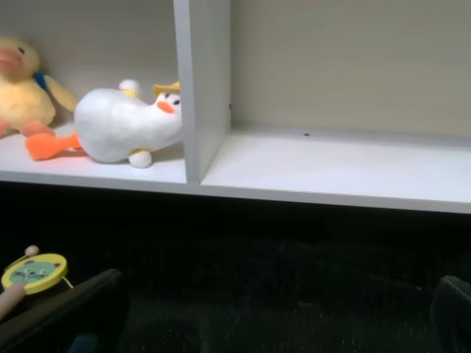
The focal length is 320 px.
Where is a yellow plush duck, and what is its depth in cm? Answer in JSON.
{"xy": [22, 108], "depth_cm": 37.8}
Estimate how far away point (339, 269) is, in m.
0.35
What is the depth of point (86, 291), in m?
0.08
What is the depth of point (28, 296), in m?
0.28
